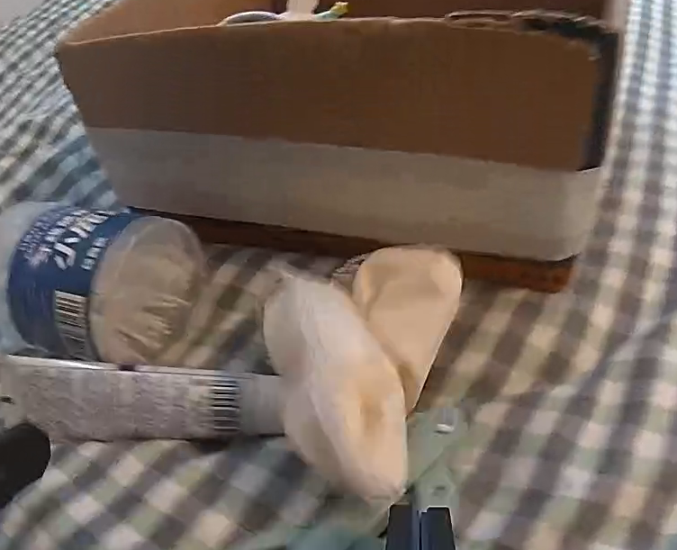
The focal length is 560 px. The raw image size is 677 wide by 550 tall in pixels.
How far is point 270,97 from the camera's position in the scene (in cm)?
18.3

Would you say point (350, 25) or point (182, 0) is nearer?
point (350, 25)

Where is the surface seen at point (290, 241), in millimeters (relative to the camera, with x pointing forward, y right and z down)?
(238, -21, -14)

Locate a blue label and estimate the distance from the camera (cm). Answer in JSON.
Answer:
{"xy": [84, 288], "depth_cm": 17.9}

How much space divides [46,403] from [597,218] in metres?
0.242

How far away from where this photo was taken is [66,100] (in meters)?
0.370

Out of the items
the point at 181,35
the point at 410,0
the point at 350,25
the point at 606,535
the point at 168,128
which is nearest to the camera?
the point at 606,535

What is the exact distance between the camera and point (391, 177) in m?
0.191

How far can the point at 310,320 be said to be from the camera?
0.149 m

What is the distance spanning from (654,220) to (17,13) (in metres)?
0.842

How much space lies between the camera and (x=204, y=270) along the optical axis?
23.3cm

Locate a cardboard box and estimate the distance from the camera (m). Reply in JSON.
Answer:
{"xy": [345, 135], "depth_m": 0.184}

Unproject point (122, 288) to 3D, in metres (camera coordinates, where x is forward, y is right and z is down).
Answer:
(0.186, -0.076, 0.002)

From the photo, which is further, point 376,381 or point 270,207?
point 270,207

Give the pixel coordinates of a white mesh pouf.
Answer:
[363, 360]

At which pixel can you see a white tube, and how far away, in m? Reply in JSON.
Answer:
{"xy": [129, 396], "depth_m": 0.177}

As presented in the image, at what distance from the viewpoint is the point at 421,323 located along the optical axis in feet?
0.550

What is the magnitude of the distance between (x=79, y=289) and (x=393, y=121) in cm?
11.9

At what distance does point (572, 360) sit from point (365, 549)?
105 mm

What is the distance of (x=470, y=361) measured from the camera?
0.193 m

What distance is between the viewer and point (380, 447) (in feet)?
0.432
